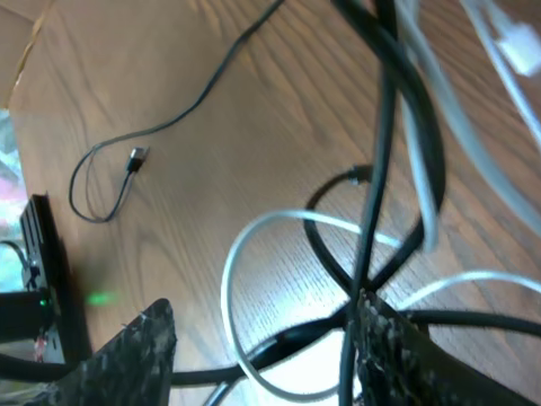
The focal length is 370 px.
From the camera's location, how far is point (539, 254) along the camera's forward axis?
0.629 feet

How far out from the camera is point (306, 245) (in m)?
0.274

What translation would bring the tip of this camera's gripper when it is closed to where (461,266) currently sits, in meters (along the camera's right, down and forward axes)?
(0.113, 0.002, 0.117)

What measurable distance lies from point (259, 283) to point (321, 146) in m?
0.119

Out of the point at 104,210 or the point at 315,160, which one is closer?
the point at 315,160

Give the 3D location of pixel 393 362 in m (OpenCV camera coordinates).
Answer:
(0.025, 0.032, 0.075)

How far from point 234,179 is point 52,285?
32.4 centimetres

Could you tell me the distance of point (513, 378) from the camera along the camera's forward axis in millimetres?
191

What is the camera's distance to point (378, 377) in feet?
0.273

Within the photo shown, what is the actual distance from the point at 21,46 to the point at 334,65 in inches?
29.43

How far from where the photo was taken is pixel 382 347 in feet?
0.262

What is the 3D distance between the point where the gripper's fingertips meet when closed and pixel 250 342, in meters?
0.213

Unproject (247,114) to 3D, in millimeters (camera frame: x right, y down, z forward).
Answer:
(-21, -80, 329)

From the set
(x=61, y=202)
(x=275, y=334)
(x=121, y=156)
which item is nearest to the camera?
(x=275, y=334)

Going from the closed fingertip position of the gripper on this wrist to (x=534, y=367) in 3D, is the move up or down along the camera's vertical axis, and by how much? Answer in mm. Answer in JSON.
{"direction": "down", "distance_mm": 47}

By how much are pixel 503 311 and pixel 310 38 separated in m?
0.234

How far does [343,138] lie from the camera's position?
268 millimetres

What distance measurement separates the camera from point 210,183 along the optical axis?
34.6 centimetres

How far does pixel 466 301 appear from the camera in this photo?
20.8cm

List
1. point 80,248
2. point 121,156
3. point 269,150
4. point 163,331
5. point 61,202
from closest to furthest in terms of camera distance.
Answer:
point 163,331 < point 269,150 < point 121,156 < point 80,248 < point 61,202

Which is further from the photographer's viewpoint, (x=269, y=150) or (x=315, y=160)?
(x=269, y=150)

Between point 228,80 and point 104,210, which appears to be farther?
point 104,210

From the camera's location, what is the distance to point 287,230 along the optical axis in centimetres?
28.6

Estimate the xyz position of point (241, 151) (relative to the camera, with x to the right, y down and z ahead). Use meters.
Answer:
(-0.026, -0.046, 0.326)

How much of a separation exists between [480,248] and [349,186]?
0.089 m

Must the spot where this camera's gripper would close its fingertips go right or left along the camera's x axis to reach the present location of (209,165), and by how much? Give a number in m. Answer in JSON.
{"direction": "left", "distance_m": 0.055}

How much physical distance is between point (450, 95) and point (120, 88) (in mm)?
409
